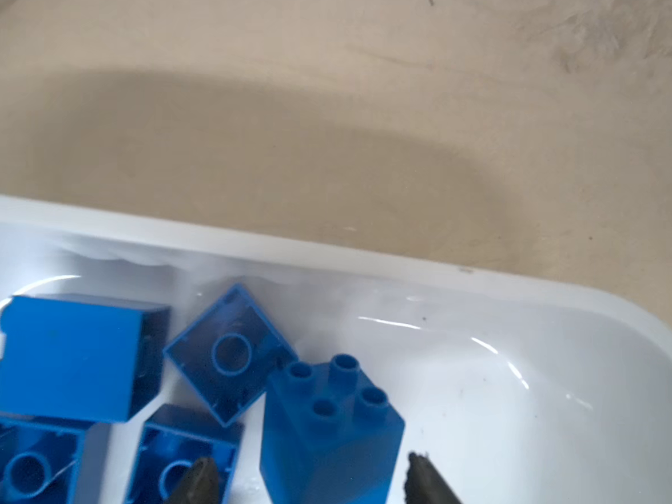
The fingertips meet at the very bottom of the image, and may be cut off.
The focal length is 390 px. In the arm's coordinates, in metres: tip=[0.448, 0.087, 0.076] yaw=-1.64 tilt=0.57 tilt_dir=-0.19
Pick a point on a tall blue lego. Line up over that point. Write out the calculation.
Tall blue lego: pixel (331, 451)
Where the gripper would land: (313, 481)
Error right in the image: about 0.003 m
Error up in the image: about 0.008 m
Image right, in the arm's axes = (cos(yaw), sin(yaw)) = (cos(-1.64), sin(-1.64)) = (-0.069, -0.998)
Image up, in the arm's axes = (-sin(yaw), cos(yaw)) = (0.998, -0.069)
Move = error right * image right + error up * image up = 0.003 * (-0.069, -0.998) + 0.008 * (0.998, -0.069) = (0.008, -0.004) m
Target = tip + move = (0.448, 0.087) + (0.008, -0.004) = (0.456, 0.083) m
Distance to move = sqrt(0.008^2 + (-0.004)^2) = 0.009 m
Lined up before the move (within 0.02 m)? 0.009 < 0.02, so yes
